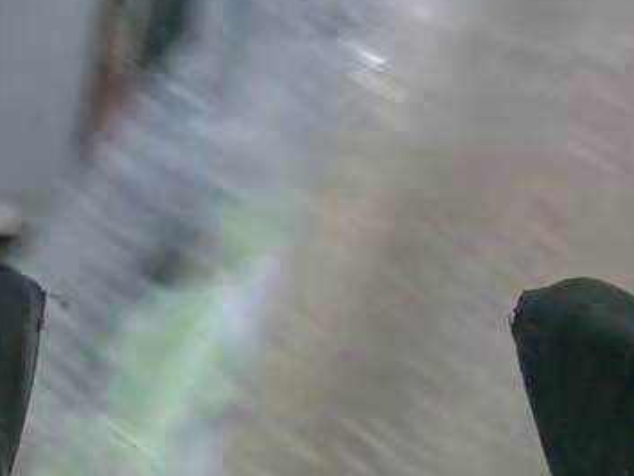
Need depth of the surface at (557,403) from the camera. 9.3 cm or so.
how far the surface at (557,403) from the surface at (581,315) Roughly 1.3 cm in a straight line.
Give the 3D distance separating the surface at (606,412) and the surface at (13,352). Roughly 6.7 cm.
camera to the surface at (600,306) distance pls Its depth is about 8.8 cm.
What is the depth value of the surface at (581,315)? Looks like 8.8 cm.
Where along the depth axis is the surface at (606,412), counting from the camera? Roughly 8.3 cm from the viewpoint.
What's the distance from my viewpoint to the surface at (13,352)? Somewhere near 8.1 cm.
